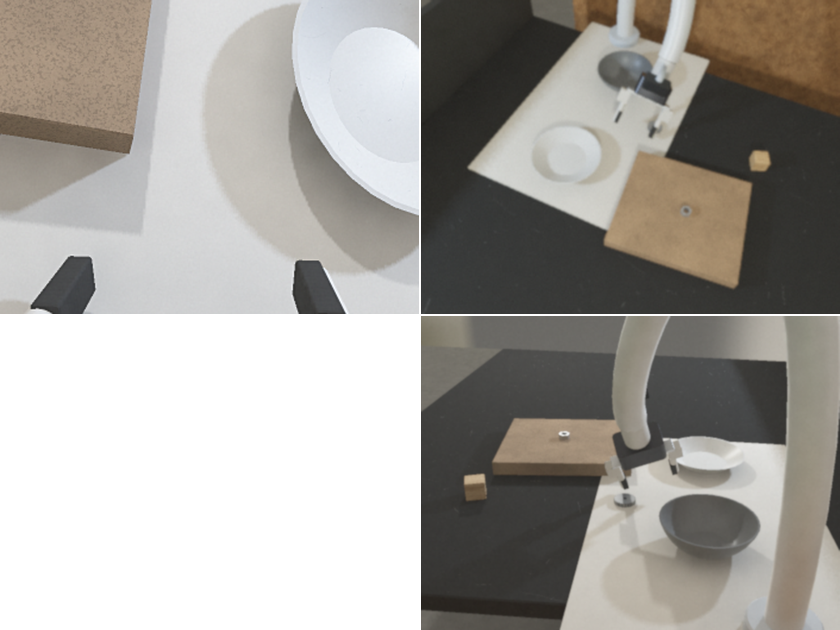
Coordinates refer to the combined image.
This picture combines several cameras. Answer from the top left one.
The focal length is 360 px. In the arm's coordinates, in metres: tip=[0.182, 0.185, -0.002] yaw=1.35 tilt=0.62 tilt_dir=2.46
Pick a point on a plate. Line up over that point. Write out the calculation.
Plate: at (405, 85)
Where the gripper would land, going straight down: (179, 273)
Error right in the image: about 0.137 m
Error up in the image: about 0.114 m
Image right, in the arm's axes = (cos(yaw), sin(yaw)) = (cos(1.35), sin(1.35)) = (0.219, 0.976)
Image up, in the arm's axes = (-sin(yaw), cos(yaw)) = (-0.976, 0.219)
Move = error right * image right + error up * image up = 0.137 * (0.219, 0.976) + 0.114 * (-0.976, 0.219) = (-0.081, 0.159) m
Target = tip + move = (0.182, 0.185) + (-0.081, 0.159) = (0.101, 0.344) m
Length of the move = sqrt((-0.081)^2 + 0.159^2) = 0.178 m
Already lined up (within 0.02 m)? 0.178 >= 0.02, so no
